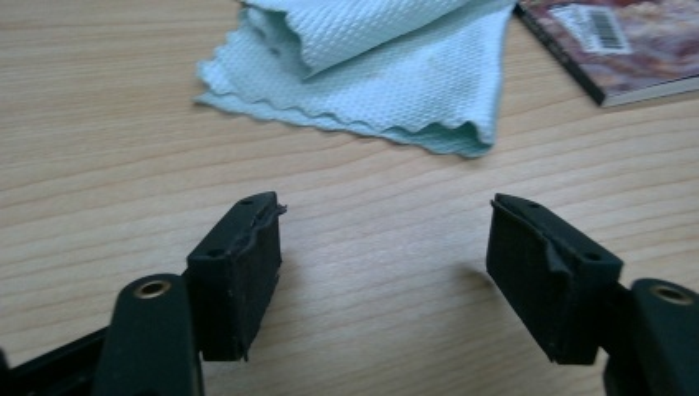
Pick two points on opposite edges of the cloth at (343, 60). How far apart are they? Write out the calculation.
Actual span ≈ 12.0 cm
Opposite edges: (219, 46), (500, 79)
Apparent span = √((500 - 219)² + (79 - 46)²) = 283 px
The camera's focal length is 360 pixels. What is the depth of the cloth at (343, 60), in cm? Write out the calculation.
Depth = focal length · actual span / apparent span = 360 · 12.0 / 283 = 15.3 cm
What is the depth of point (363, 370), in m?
0.091
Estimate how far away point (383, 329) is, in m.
0.096
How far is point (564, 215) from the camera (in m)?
0.117
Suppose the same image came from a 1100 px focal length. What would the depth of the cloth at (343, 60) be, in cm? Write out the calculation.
Depth = focal length · actual span / apparent span = 1100 · 12.0 / 283 = 46.6 cm
